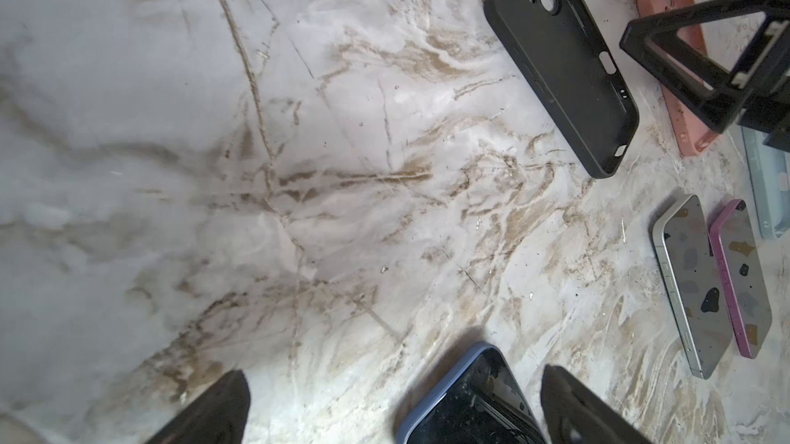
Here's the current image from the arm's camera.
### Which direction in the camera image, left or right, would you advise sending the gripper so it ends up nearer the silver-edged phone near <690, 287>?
Right.

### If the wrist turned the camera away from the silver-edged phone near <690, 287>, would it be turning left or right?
Left.

